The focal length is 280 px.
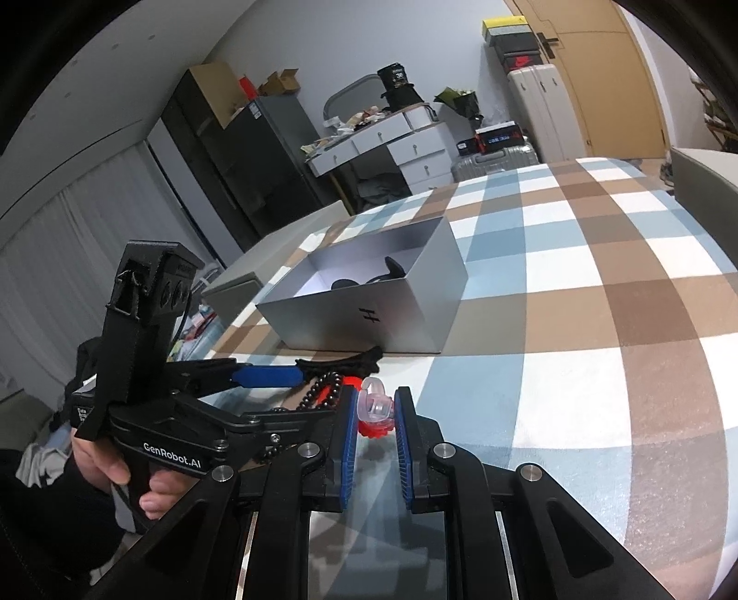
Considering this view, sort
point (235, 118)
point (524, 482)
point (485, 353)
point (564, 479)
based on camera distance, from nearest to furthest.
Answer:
point (524, 482) → point (564, 479) → point (485, 353) → point (235, 118)

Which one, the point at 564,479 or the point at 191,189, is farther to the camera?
the point at 191,189

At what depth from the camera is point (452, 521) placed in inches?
2.11

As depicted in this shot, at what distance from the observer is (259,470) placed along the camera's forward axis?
0.072m

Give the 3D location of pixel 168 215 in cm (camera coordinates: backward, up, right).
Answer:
(-254.6, 125.9, -250.2)

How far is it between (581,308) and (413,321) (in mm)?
121

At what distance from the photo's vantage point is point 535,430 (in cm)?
12.1

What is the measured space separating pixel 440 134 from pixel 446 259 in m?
1.637

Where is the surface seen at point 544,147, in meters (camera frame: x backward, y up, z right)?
(-1.134, 0.940, 0.909)

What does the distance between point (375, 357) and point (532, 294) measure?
0.434 feet

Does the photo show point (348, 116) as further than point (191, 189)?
No

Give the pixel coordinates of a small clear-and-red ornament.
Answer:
[376,409]

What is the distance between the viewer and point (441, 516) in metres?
0.110

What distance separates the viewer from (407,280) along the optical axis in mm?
166

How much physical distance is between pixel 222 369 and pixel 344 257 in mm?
177

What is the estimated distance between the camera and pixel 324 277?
1.127ft

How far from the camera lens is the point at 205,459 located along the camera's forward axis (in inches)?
3.89

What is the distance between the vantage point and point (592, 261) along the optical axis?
185 mm
